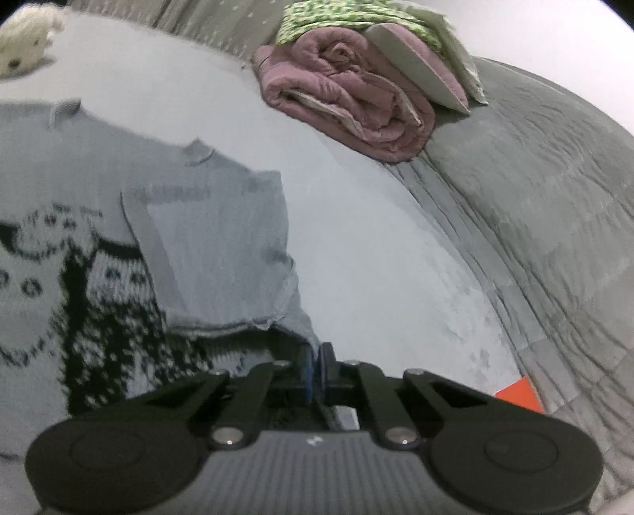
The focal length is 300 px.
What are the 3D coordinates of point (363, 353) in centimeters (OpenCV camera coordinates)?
(3.9, 6.0, 22.8)

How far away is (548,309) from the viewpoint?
17.18 inches

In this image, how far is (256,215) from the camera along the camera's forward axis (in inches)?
9.85

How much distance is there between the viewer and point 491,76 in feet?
2.369

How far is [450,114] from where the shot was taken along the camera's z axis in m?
0.769

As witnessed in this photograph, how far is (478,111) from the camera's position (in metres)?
0.722

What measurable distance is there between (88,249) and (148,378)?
0.090 metres

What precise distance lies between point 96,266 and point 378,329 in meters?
0.231

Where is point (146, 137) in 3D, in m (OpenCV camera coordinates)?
(-0.179, -0.151, 0.252)

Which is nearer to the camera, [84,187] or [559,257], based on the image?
[84,187]

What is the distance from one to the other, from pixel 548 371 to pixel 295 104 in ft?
2.642

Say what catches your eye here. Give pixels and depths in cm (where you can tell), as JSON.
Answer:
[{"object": "green patterned cloth", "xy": [340, 20]}, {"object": "pale grey velvety bedcover", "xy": [377, 246], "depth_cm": 38.7}]

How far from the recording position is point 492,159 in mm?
632

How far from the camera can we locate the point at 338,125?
0.713 m

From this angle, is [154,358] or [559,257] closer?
[154,358]

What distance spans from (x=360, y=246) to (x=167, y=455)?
0.332 meters

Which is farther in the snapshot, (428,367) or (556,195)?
(556,195)

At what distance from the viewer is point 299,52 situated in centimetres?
58.9
